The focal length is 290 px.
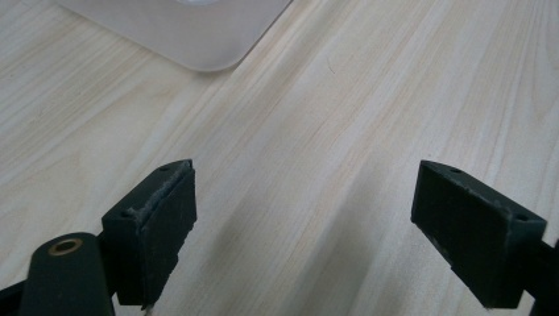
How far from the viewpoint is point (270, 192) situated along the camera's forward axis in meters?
0.131

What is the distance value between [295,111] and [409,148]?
60mm

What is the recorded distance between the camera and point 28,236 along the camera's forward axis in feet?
0.396

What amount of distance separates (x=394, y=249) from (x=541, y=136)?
0.102 meters

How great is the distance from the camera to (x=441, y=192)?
3.22 inches

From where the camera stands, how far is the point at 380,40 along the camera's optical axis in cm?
17.0

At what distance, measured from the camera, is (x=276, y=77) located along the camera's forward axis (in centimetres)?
15.7

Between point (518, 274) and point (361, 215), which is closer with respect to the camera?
point (518, 274)

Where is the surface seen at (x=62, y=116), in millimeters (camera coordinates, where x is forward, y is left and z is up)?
(144, 110, 21)

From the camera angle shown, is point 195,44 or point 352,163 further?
point 195,44

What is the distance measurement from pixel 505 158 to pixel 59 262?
0.177 meters

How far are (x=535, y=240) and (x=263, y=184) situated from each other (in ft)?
0.312

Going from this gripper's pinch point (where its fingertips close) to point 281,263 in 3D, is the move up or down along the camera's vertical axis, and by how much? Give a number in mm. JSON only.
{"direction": "down", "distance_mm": 37}

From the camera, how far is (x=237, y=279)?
0.116 m

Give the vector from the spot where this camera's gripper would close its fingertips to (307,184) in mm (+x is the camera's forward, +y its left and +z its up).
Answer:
(19, -3, -5)

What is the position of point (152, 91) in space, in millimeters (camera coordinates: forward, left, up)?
(151, 67, 35)

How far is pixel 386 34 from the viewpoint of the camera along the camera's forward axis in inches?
6.78

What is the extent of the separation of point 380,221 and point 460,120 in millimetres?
73

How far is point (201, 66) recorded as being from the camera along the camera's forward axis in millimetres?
154

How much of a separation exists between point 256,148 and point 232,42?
0.215 ft

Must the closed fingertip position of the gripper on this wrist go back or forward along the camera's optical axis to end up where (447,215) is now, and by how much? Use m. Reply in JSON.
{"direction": "back", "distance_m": 0.034}

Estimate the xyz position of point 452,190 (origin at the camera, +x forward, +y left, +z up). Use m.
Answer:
(0.077, -0.047, -0.009)

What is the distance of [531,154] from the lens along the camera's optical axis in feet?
0.463

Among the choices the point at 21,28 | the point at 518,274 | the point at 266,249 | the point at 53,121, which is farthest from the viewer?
the point at 21,28

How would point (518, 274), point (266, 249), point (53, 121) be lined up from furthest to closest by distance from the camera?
point (53, 121) → point (266, 249) → point (518, 274)

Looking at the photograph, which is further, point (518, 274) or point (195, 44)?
point (195, 44)

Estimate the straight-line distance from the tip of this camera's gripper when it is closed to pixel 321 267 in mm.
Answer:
39
